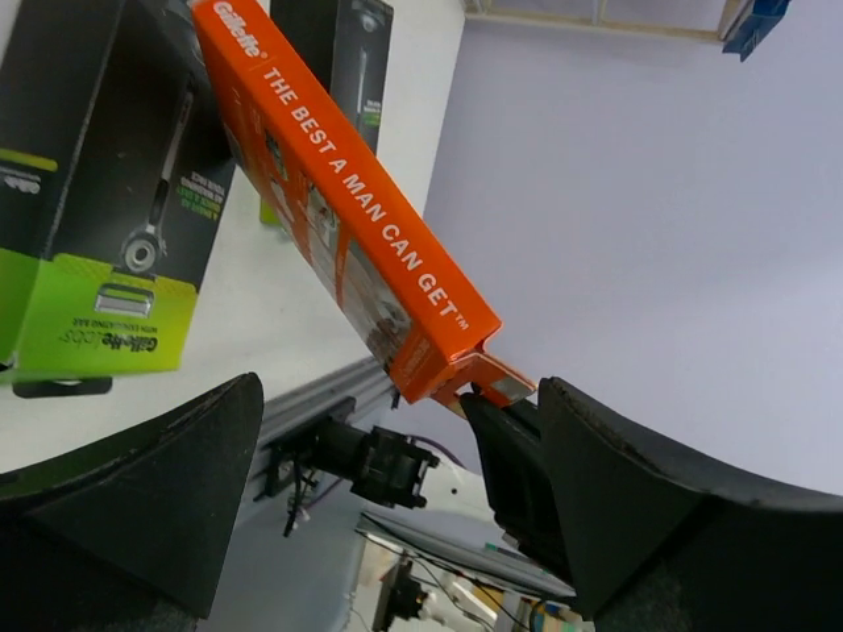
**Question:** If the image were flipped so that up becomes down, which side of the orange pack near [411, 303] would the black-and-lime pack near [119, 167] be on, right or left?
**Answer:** left

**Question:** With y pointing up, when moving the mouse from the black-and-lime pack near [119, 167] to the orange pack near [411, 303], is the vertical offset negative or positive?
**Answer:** negative

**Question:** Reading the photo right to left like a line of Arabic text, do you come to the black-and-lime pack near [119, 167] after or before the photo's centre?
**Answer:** after

